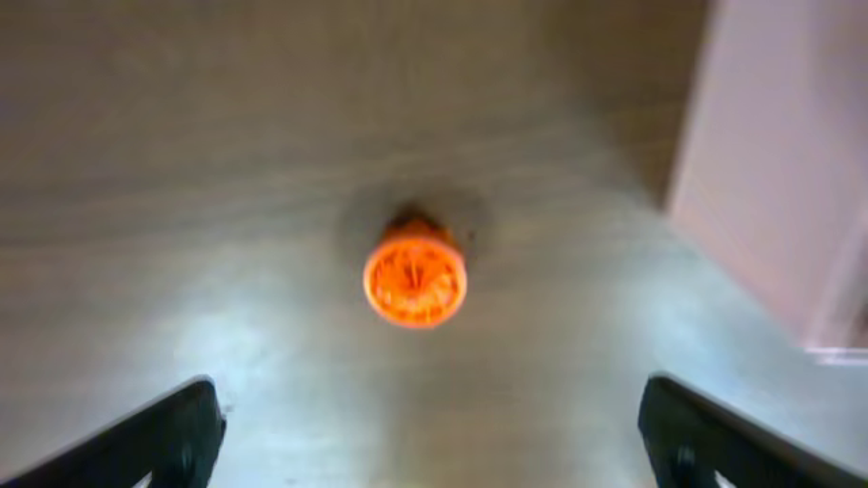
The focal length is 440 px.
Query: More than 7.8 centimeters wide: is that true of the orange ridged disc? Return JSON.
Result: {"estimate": false}
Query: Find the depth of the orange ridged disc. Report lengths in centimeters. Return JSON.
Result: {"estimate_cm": 21.6}
